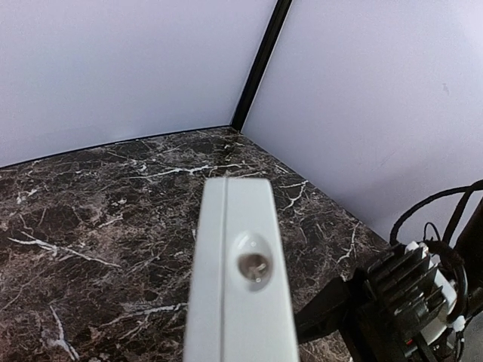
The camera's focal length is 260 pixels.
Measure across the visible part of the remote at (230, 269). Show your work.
Actual span ≈ 1.8 cm
Edge pixels: (192, 269), (285, 269)
Span in pixels = 285 − 192 = 93 px
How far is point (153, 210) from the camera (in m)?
0.405
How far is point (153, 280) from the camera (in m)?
0.304
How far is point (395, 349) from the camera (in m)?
0.105
